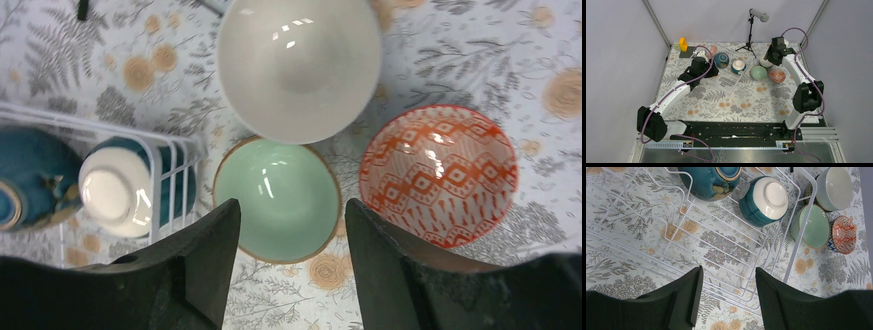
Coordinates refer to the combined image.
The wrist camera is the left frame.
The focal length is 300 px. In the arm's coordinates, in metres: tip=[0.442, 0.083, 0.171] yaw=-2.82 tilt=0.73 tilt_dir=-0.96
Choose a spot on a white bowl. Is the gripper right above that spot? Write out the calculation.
White bowl: at (298, 66)
Where the gripper would land: (324, 168)
Error right in the picture ≈ -0.014 m
Error up in the picture ≈ 0.077 m
Picture right, in the arm's axes = (cos(yaw), sin(yaw)) = (cos(-2.82), sin(-2.82)) = (-0.949, -0.316)
Picture up, in the arm's axes = (-sin(yaw), cos(yaw)) = (0.316, -0.949)
Move = error right × picture right + error up × picture up = -0.014 × (-0.949, -0.316) + 0.077 × (0.316, -0.949) = (0.038, -0.069) m
Target = tip + move = (0.442, 0.083) + (0.038, -0.069) = (0.480, 0.014) m
Distance to move = √(0.038² + (-0.069)²) = 0.079 m
Lined up (within 0.02 m)? 0.079 ≥ 0.02, so no
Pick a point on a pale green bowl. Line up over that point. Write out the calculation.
Pale green bowl: at (278, 199)
Where the gripper would land: (324, 168)
Error right in the picture ≈ -0.056 m
Error up in the picture ≈ -0.044 m
Picture right, in the arm's axes = (cos(yaw), sin(yaw)) = (cos(-2.82), sin(-2.82)) = (-0.949, -0.316)
Picture up, in the arm's axes = (-sin(yaw), cos(yaw)) = (0.316, -0.949)
Move = error right × picture right + error up × picture up = -0.056 × (-0.949, -0.316) + (-0.044) × (0.316, -0.949) = (0.039, 0.059) m
Target = tip + move = (0.442, 0.083) + (0.039, 0.059) = (0.481, 0.142) m
Distance to move = √(0.039² + 0.059²) = 0.071 m
Lined up to begin with (within 0.02 m)? 0.071 ≥ 0.02, so no
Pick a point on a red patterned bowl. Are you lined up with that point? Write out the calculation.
Red patterned bowl: at (439, 175)
Where the gripper would land: (324, 168)
Error right in the picture ≈ 0.101 m
Error up in the picture ≈ -0.011 m
Picture right, in the arm's axes = (cos(yaw), sin(yaw)) = (cos(-2.82), sin(-2.82)) = (-0.949, -0.316)
Picture up, in the arm's axes = (-sin(yaw), cos(yaw)) = (0.316, -0.949)
Move = error right × picture right + error up × picture up = 0.101 × (-0.949, -0.316) + (-0.011) × (0.316, -0.949) = (-0.099, -0.021) m
Target = tip + move = (0.442, 0.083) + (-0.099, -0.021) = (0.343, 0.062) m
Distance to move = √((-0.099)² + (-0.021)²) = 0.101 m
Lined up (within 0.02 m)? 0.101 ≥ 0.02, so no
